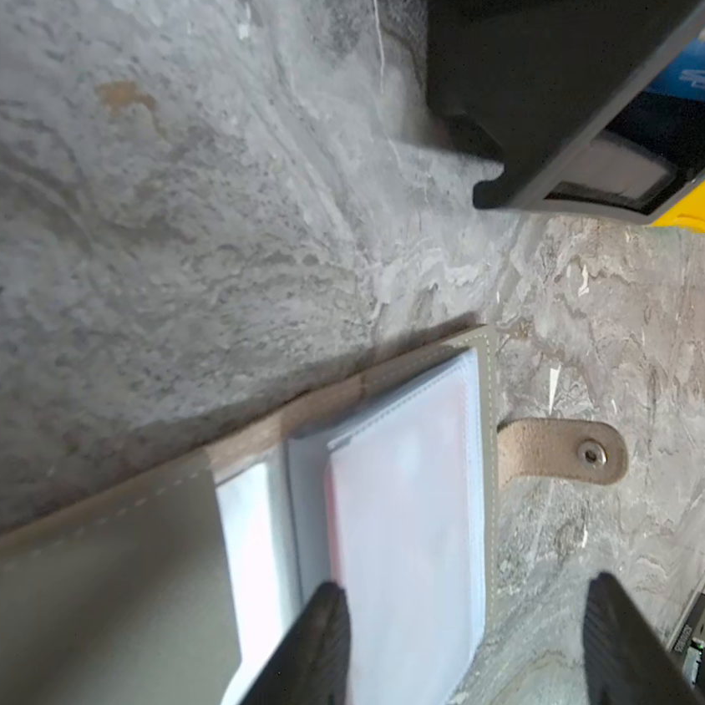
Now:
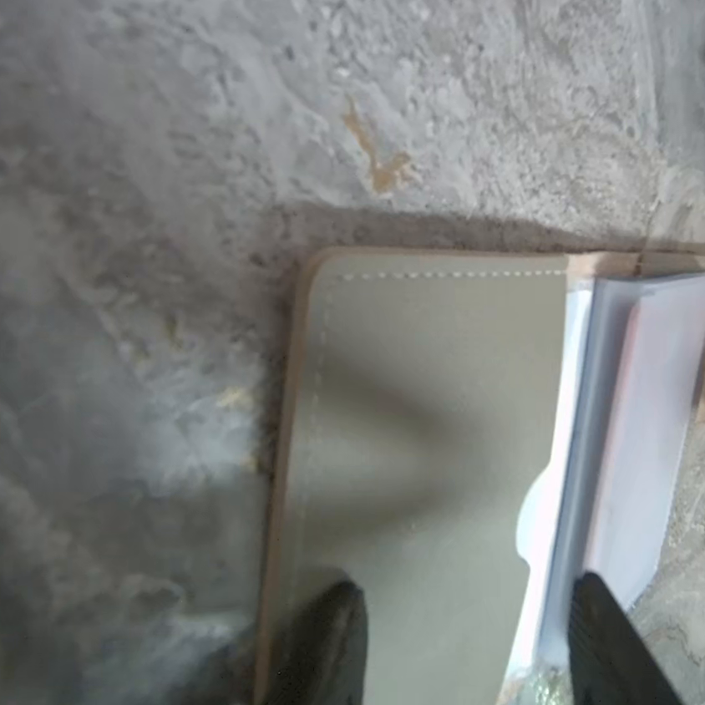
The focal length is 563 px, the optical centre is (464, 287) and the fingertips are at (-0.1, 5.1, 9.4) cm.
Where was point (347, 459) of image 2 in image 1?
out of view
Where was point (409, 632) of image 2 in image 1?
out of view
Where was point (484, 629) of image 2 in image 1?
out of view
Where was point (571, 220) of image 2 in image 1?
[242, 388]
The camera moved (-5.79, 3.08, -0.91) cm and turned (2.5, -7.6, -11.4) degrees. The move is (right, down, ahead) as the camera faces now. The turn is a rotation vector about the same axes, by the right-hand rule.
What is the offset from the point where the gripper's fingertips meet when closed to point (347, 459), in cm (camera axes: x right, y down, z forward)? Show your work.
In image 1: out of view, so can't triangulate
Estimated depth ≈ 8.8 cm
Right of the camera ≈ -1.8 cm
Down from the camera ≈ 2.5 cm
Offset = (right, down, depth) - fingertips = (-1.8, 2.5, 8.8) - (-0.1, 5.1, 9.4) = (-1.7, -2.6, -0.6) cm
Between the fingers? no
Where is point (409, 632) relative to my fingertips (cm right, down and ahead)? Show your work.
In image 1: out of view, so can't triangulate
Estimated depth ≈ 10.6 cm
Right of the camera ≈ -1.0 cm
Down from the camera ≈ 6.1 cm
Offset = (right, down, depth) - fingertips = (-1.0, 6.1, 10.6) - (-0.1, 5.1, 9.4) = (-0.9, 1.0, 1.2) cm
Between the fingers? maybe
